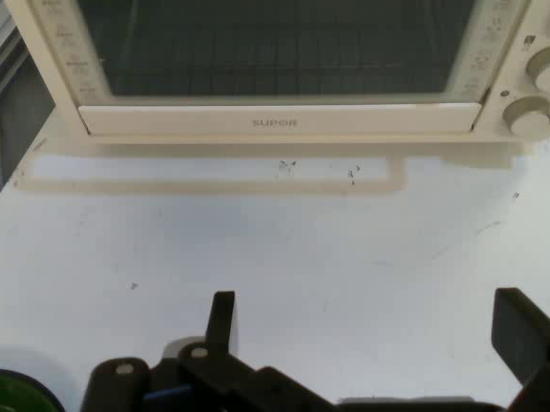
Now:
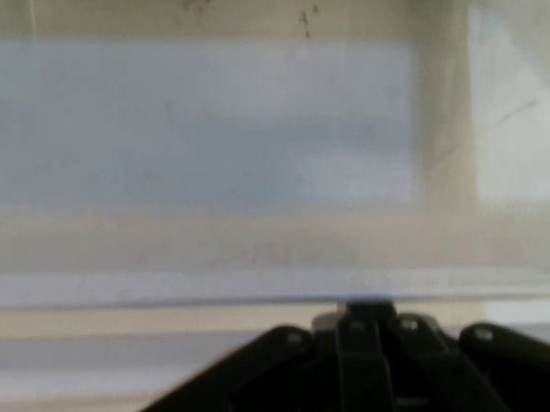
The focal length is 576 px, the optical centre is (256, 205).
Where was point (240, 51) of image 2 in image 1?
[313, 189]
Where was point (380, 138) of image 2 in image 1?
[399, 239]
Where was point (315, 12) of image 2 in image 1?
[359, 167]
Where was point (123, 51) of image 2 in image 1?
[246, 190]
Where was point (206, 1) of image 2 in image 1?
[294, 162]
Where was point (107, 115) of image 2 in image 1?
[237, 225]
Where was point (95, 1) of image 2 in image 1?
[231, 163]
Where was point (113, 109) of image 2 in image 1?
[240, 222]
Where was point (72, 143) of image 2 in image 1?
[217, 241]
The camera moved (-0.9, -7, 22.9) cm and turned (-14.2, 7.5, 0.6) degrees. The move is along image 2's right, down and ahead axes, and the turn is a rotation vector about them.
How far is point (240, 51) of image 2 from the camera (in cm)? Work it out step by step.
Match in image 1: (313, 189)
Lens distortion: small
Without the rotation = (313, 189) rotated by (14.2, -7.5, -0.6) degrees = (237, 42)
Shift in y = 42 − 51 = -9 px, too small to triangulate
Depth by eye ≈ 36.2 cm
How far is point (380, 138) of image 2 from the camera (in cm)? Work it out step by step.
Match in image 1: (399, 239)
Lens distortion: small
Without the rotation = (399, 239) rotated by (14.2, -7.5, -0.6) degrees = (322, 94)
Shift in x = 322 − 380 = -58 px
Pixels from centre = 322 − 256 = 66 px
Depth = (focal length × move right − pixels from centre × move ahead) ÷ shift = (576 × (-0.9) − 66 × 22.9) ÷ (-58) = (-518.4 − 1511.4) ÷ (-58) = -2029.8 ÷ (-58) = 35.0 cm
